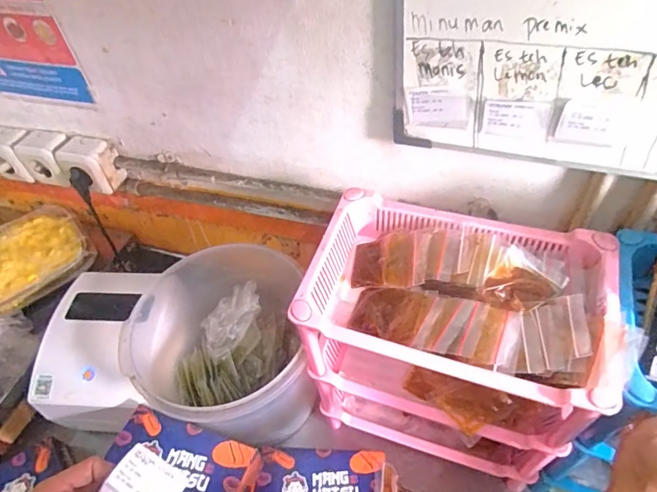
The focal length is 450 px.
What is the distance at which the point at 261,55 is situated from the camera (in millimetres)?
539

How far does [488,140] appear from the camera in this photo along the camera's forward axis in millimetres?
496

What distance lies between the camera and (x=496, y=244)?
0.502 meters

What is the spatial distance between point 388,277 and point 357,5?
0.952 feet

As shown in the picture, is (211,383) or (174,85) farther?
(211,383)

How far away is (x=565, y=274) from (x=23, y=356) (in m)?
0.827

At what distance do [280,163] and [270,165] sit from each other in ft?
0.062

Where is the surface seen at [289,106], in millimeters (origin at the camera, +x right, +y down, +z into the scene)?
(-50, -178, 578)

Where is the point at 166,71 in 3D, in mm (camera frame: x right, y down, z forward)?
(-214, -231, 599)

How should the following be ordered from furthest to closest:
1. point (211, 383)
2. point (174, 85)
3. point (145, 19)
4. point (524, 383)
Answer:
1. point (211, 383)
2. point (174, 85)
3. point (145, 19)
4. point (524, 383)

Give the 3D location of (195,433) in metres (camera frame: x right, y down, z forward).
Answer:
(-0.169, 0.239, 0.575)

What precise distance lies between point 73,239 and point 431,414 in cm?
70.4

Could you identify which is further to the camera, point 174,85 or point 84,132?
point 84,132

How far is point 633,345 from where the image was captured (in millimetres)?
399

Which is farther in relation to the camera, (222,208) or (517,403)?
(222,208)

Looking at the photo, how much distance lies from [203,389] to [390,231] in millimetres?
384

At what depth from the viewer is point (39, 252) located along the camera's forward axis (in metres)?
0.822

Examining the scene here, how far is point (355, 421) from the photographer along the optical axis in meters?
0.679

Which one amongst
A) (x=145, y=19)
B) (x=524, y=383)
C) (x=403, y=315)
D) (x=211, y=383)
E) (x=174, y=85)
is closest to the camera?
(x=524, y=383)

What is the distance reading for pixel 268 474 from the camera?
0.628 metres

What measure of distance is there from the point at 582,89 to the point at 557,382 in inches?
10.63

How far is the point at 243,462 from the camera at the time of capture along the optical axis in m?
0.547

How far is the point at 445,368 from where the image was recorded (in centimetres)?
42.6
